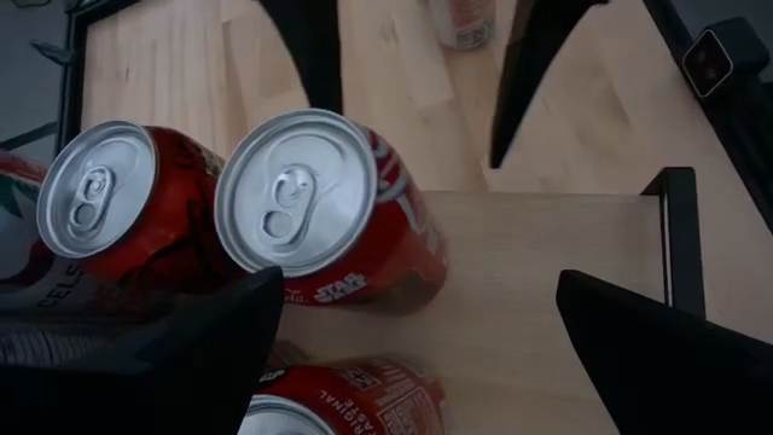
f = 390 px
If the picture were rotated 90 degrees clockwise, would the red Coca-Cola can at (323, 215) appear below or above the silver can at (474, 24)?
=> above
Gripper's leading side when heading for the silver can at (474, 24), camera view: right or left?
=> right
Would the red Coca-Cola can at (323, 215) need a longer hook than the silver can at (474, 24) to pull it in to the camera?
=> no
